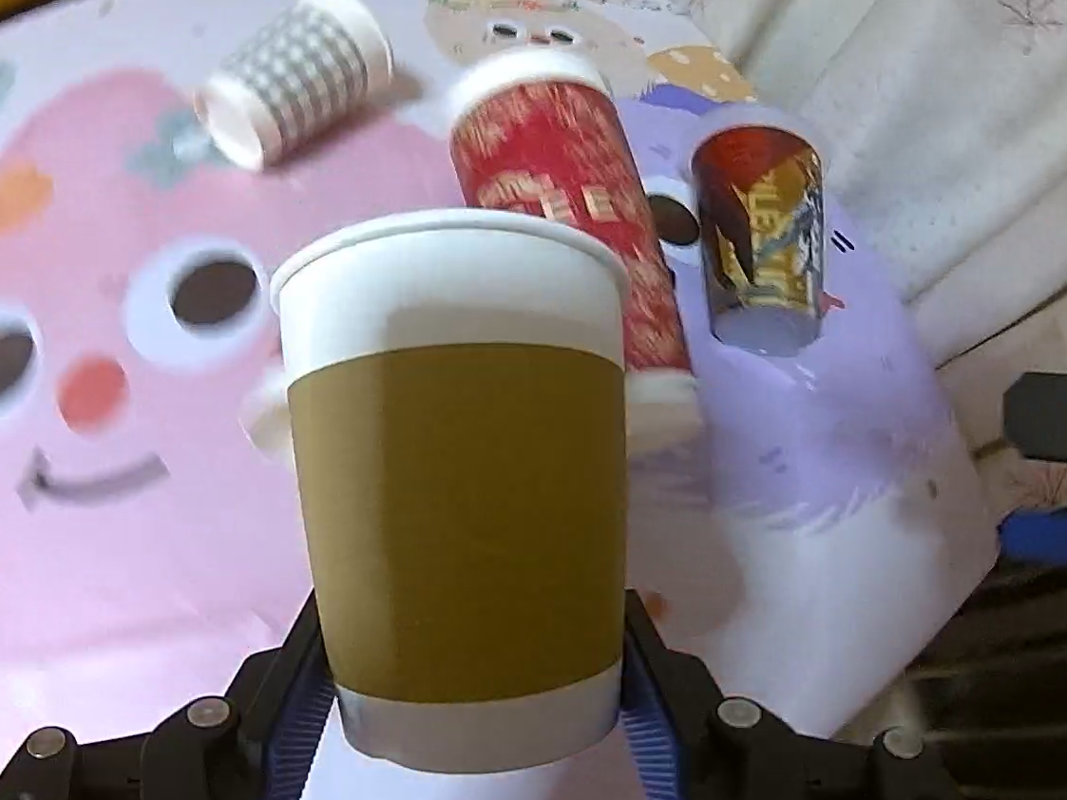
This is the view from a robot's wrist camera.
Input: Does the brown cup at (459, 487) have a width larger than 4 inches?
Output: No
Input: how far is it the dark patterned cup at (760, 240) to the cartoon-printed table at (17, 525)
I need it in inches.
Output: 14.8 inches
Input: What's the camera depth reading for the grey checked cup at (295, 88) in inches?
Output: 9.8 inches
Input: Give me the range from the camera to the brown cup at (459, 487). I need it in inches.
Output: 3.3 inches
